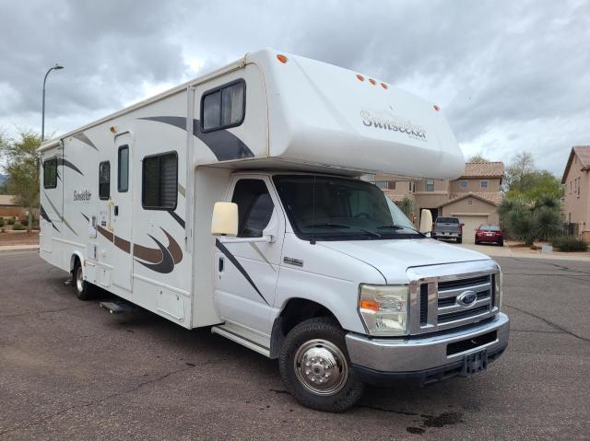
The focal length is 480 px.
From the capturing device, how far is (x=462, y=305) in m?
3.82

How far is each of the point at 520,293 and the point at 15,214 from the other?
5712cm

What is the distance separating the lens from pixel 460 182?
46.6m

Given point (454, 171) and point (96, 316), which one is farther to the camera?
point (96, 316)

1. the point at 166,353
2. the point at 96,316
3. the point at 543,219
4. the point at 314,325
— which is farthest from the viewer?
the point at 543,219

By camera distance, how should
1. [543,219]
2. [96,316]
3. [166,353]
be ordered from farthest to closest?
[543,219]
[96,316]
[166,353]

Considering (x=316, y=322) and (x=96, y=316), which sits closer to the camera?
(x=316, y=322)

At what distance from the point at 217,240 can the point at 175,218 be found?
1.96 ft

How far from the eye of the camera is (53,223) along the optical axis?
931cm

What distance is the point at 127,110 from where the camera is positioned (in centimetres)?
633

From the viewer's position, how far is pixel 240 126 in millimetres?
4379

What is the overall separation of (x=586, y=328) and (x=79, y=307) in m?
7.87

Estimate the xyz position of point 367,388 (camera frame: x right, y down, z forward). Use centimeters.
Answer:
(65, 151, 430)

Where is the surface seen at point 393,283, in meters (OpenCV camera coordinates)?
(0.72, 0.46, 3.48)

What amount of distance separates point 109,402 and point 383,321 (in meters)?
2.45

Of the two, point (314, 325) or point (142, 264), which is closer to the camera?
point (314, 325)

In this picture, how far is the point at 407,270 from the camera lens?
358 centimetres

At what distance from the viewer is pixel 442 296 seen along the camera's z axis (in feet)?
12.0

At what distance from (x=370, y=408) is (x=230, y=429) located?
1.21 meters

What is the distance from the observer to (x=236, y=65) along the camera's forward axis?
4445 millimetres

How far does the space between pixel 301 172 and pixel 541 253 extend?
21460mm

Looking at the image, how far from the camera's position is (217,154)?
4680mm

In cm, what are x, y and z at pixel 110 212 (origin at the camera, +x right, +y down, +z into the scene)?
(-265, -12, 682)
